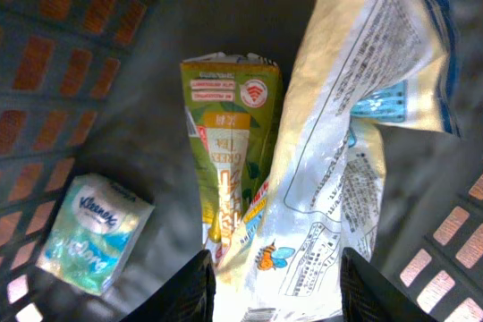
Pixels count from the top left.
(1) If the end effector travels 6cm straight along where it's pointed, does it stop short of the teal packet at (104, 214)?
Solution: yes
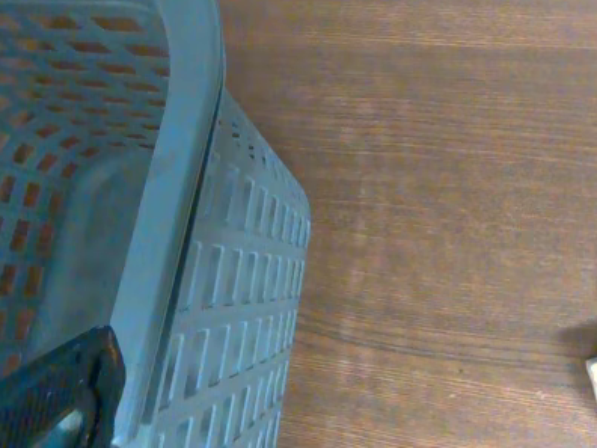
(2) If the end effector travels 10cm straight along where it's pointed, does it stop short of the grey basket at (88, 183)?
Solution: yes
